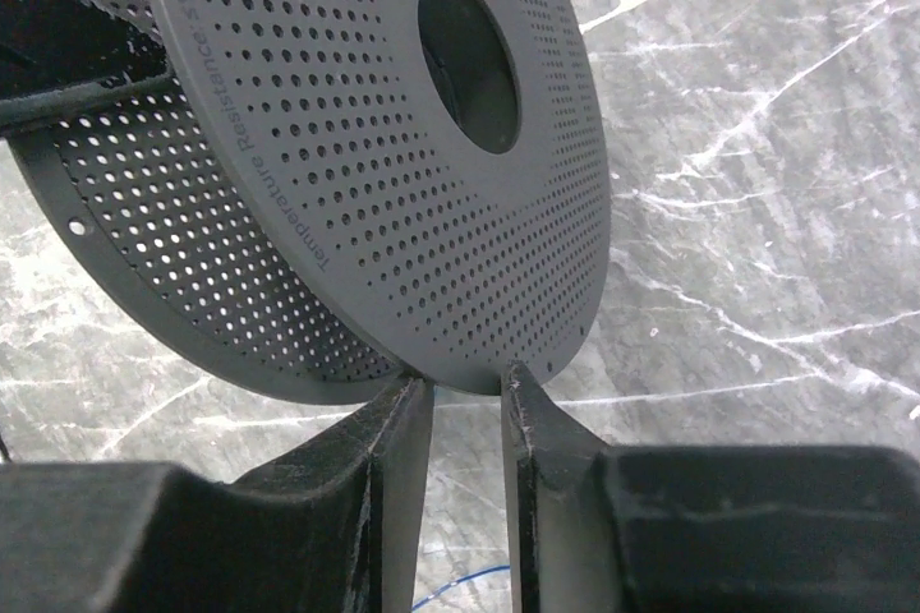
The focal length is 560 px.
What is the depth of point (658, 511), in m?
0.032
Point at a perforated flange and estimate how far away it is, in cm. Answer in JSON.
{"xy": [142, 204], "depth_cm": 14.0}
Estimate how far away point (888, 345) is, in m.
0.285
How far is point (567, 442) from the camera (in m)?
0.088
